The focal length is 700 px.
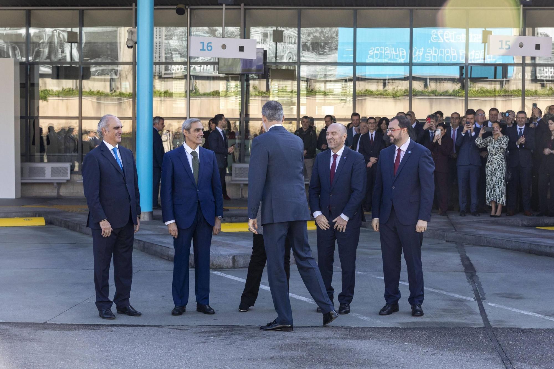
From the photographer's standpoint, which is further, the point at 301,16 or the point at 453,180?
the point at 301,16

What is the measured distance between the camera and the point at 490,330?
587 centimetres

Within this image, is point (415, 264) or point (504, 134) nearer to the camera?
point (415, 264)

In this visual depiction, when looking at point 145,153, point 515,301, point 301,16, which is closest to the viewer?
point 515,301

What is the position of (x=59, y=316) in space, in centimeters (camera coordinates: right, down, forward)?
(-197, 120, 638)

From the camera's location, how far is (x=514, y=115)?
13680 millimetres

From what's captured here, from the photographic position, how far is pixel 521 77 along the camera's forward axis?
18250 mm

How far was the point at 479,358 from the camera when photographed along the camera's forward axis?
504 cm

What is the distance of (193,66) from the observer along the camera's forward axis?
18797mm

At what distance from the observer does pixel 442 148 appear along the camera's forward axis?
13.6 meters

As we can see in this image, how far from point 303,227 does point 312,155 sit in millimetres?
10283

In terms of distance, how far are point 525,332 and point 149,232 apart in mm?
6882

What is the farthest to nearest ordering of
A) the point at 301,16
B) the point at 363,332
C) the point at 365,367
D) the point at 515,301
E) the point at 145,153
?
the point at 301,16, the point at 145,153, the point at 515,301, the point at 363,332, the point at 365,367

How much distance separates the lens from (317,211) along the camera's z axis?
6.70m

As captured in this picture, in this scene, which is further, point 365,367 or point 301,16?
point 301,16

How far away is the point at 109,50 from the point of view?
18938mm

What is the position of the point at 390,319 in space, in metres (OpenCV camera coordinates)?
(1.02, 1.22, 6.36)

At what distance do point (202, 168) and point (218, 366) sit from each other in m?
2.33

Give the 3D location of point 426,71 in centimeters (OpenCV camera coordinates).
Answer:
(393, -297, 1844)

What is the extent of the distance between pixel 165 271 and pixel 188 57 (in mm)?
11018

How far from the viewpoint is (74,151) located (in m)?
19.0

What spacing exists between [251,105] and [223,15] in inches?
133

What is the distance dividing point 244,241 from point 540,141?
6.41m
